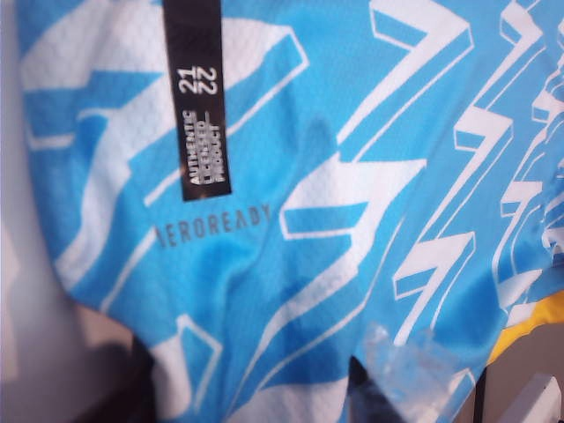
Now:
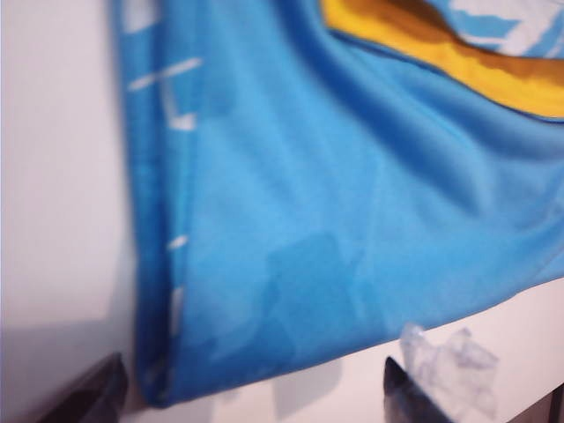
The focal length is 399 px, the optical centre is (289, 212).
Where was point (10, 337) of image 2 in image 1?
out of view
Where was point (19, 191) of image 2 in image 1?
out of view
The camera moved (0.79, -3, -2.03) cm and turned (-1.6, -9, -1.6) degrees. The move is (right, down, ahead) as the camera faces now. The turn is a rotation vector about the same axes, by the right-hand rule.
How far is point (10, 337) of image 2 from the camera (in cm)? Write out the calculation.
Match in image 1: out of view, so can't triangulate
Depth: about 9.1 cm
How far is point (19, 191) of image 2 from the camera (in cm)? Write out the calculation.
Match in image 1: out of view, so can't triangulate
Depth: about 8.7 cm
